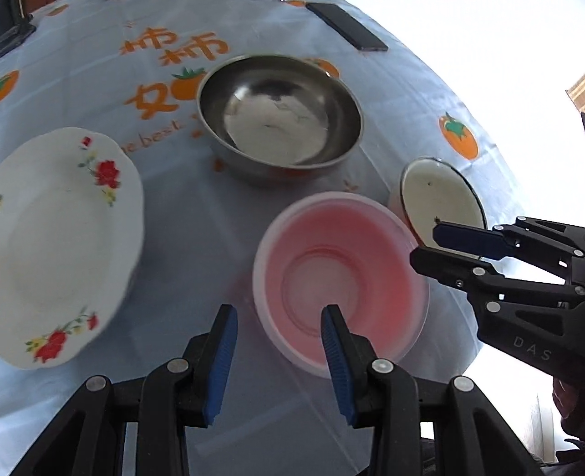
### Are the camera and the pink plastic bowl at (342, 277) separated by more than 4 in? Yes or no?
yes

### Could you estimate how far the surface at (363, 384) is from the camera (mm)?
about 70 mm

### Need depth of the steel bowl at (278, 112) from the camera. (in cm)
about 23.9 cm

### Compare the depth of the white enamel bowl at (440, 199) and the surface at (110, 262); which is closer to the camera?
the surface at (110, 262)

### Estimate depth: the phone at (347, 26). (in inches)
about 14.7 in

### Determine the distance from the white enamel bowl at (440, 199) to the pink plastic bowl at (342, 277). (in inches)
about 4.8 in

